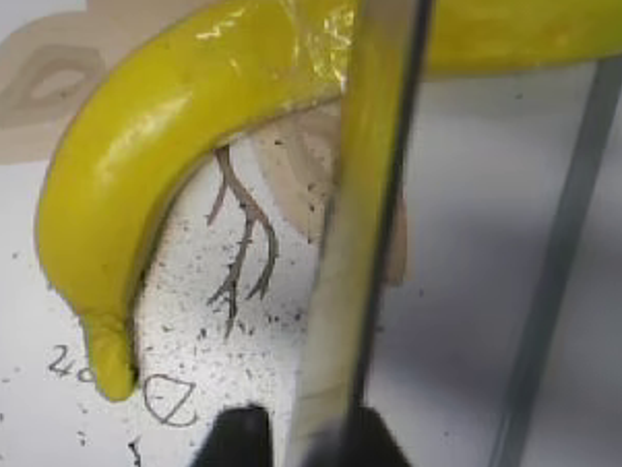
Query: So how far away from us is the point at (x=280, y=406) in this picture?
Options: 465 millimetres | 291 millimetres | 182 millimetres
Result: 291 millimetres
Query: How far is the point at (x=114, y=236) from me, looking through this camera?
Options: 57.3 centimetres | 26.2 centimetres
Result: 26.2 centimetres
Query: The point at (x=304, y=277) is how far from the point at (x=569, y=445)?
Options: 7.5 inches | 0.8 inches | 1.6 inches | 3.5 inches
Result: 3.5 inches
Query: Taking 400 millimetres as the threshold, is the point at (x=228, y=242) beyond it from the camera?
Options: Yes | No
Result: No
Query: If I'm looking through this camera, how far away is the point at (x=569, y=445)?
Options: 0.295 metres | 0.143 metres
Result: 0.295 metres
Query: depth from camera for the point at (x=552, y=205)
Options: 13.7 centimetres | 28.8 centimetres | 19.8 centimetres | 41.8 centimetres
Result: 28.8 centimetres
